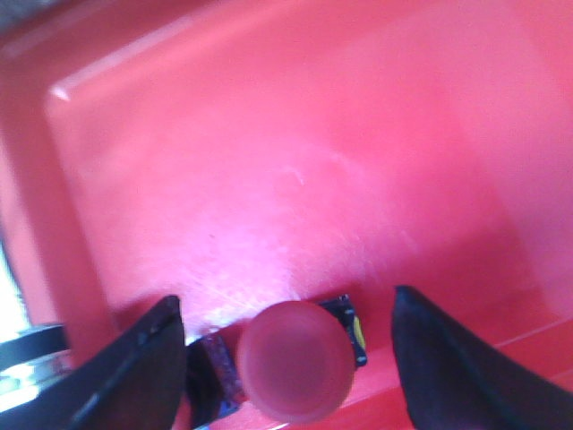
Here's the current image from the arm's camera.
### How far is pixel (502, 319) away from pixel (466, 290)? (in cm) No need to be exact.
2 cm

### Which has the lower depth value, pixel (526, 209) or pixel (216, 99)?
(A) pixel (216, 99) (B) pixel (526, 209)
(B)

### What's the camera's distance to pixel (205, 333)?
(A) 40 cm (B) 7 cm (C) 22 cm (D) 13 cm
(C)

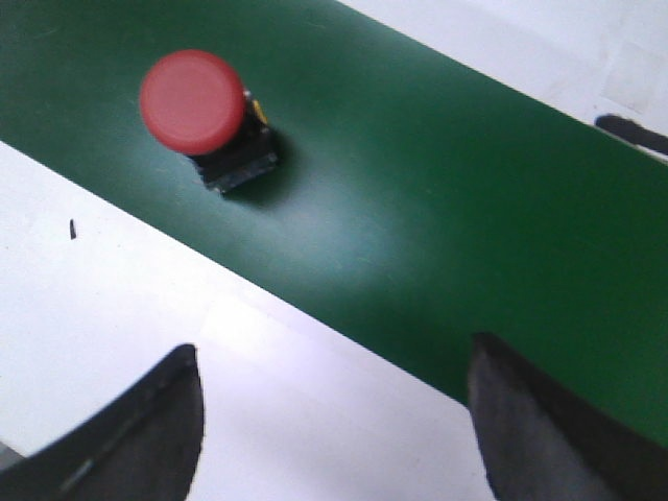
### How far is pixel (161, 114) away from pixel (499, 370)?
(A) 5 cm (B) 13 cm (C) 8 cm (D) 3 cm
(B)

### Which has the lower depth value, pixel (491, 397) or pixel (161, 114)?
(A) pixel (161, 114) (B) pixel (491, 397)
(B)

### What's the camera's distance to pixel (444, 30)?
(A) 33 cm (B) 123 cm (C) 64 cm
(A)

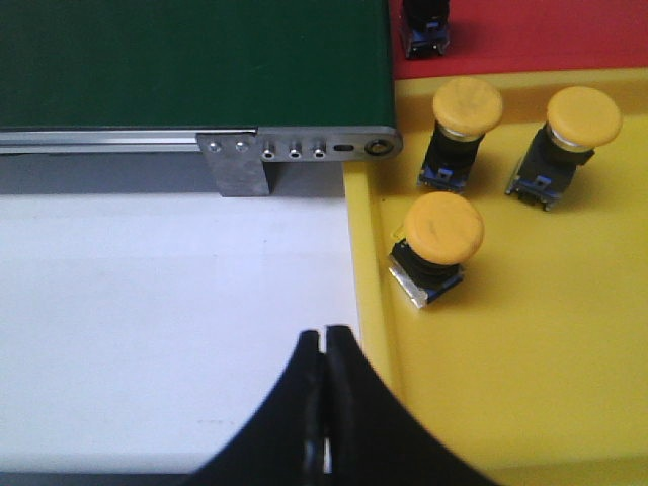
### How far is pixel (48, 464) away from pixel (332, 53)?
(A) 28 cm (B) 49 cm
(A)

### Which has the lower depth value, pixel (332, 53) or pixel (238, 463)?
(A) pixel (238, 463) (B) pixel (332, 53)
(A)

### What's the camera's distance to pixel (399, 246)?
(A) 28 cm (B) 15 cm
(A)

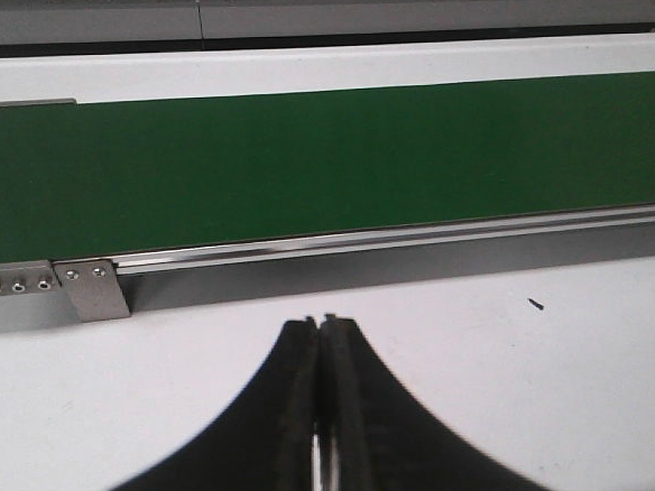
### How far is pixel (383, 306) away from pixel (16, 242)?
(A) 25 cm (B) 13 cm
(A)

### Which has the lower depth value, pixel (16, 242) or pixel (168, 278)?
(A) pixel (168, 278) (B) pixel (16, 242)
(B)

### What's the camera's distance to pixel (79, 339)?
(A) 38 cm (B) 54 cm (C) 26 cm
(A)

